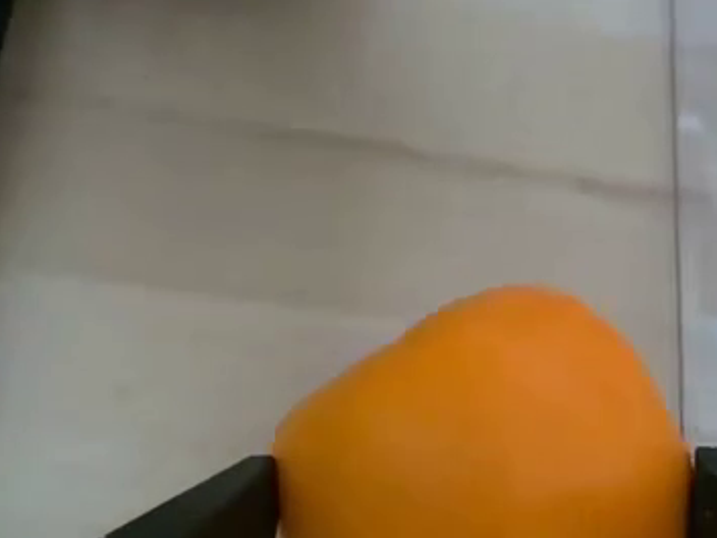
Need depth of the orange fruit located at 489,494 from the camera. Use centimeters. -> 9.3
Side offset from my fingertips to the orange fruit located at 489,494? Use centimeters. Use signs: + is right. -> 0.1
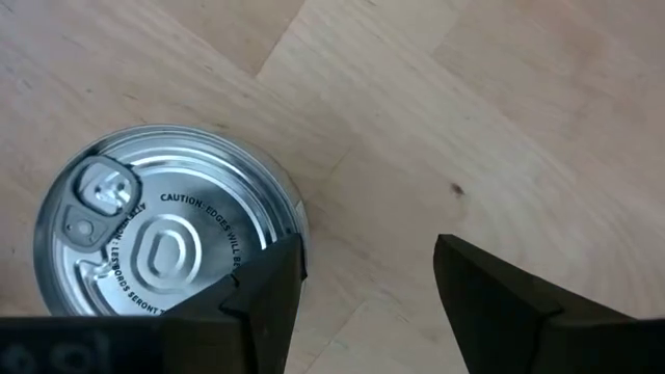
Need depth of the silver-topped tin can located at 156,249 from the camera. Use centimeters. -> 11.3
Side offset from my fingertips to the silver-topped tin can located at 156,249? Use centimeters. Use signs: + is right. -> -7.1
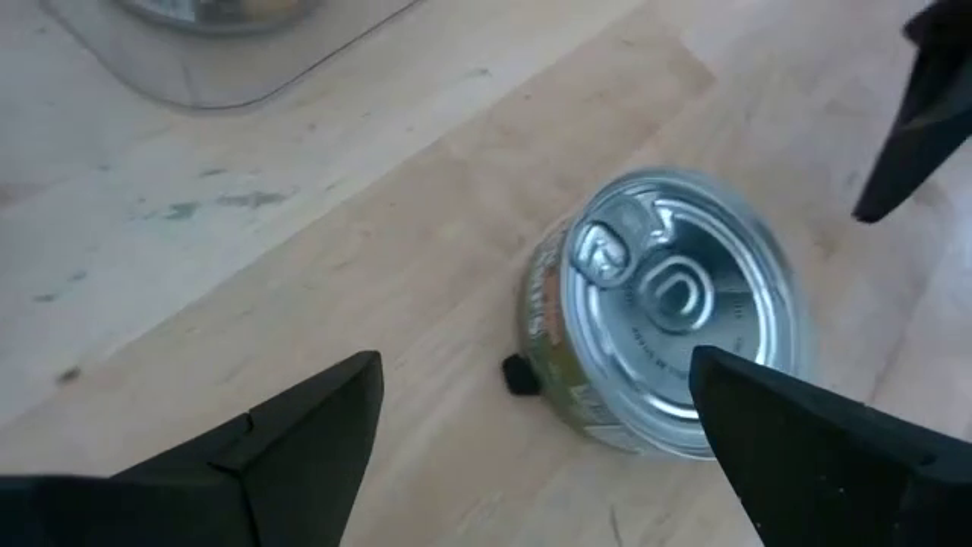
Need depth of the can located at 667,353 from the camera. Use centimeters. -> 13.4
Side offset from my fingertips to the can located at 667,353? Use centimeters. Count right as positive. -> 3.8
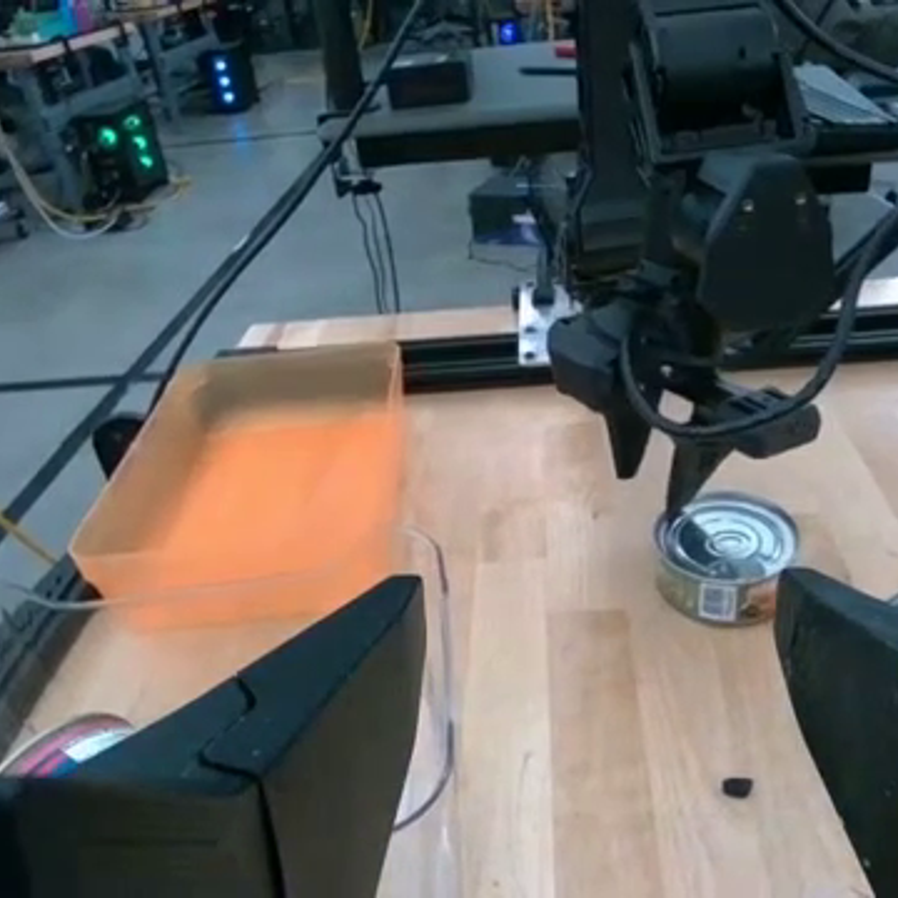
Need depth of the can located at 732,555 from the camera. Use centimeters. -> 47.6
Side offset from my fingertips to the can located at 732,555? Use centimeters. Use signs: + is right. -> 11.2
